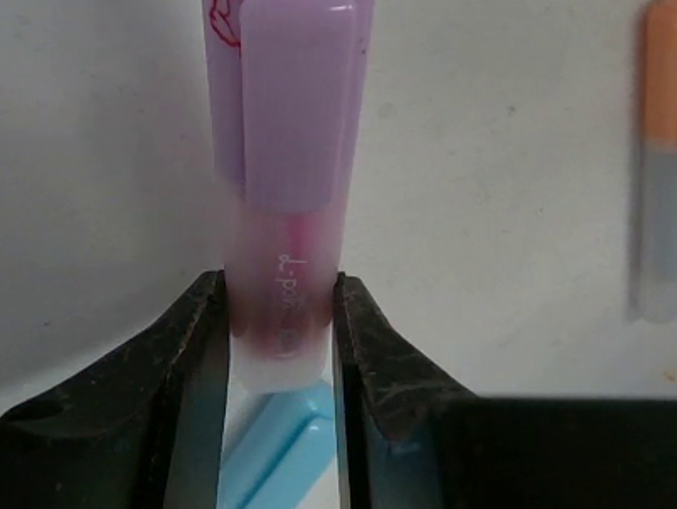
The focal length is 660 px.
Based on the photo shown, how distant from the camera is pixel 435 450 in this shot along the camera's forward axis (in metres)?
0.042

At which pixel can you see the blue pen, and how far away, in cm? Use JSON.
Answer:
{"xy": [278, 462], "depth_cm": 17.8}

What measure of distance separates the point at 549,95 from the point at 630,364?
136 millimetres

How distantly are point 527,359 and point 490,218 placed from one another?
0.215 feet

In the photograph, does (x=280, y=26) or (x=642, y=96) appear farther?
(x=642, y=96)

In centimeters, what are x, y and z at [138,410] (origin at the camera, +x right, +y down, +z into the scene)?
(-2.2, 1.7, 7.3)

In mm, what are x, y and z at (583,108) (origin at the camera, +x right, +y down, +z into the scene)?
(72, -43, 196)

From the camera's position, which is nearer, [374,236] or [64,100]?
[64,100]

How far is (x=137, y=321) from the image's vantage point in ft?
0.506

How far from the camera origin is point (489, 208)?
0.195 m

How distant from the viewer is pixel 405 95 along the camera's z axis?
16.3 cm

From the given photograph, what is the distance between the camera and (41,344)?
0.475 ft

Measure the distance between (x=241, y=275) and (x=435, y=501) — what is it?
0.089 m

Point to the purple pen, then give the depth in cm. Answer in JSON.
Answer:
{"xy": [283, 108], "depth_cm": 9.7}

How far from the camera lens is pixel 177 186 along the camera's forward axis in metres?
0.144

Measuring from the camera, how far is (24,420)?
0.230 feet

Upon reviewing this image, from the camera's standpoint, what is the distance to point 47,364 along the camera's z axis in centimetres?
14.8

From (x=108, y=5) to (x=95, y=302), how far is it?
6.4 cm

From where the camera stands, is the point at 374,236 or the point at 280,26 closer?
the point at 280,26
